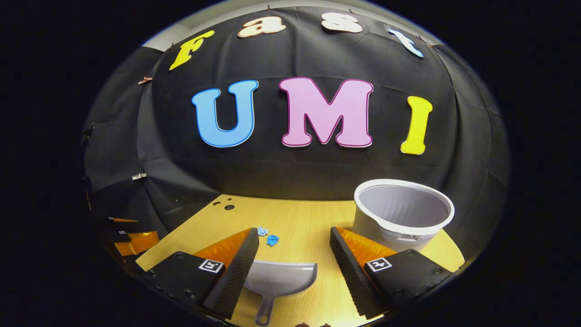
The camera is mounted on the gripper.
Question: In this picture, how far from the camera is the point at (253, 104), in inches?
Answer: It's 19.9 in away.

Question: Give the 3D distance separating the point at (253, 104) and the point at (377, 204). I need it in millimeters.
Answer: ~569 mm

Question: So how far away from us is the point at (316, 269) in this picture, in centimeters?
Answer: Roughly 29.2 cm.

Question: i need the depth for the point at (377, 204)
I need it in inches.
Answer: Around 12.3 in.

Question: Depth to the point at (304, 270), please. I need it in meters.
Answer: 0.294 m, roughly.

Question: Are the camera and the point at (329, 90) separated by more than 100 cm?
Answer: Nope.

